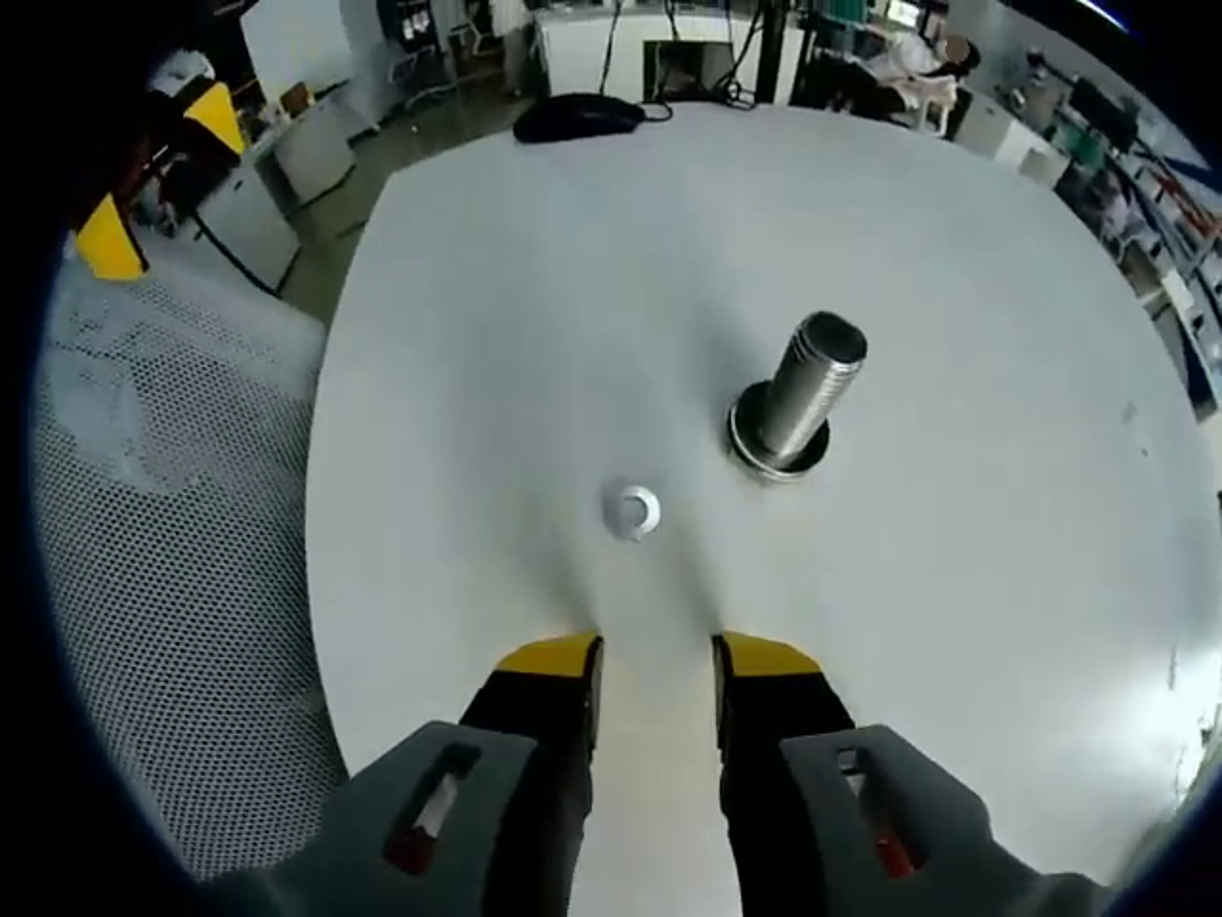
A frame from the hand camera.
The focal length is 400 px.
Can you see whether the black mouse or the white round table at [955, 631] is farther from the camera?
the black mouse
would the small washer be more than 1.6 inches across
Answer yes or no.
no
Can you tell me whether the short threaded metal stud or the small washer is closer to the camera?
the short threaded metal stud
What distance is there between the small washer at [632, 511] and the black mouse at [583, 115] in inches?
12.5 inches
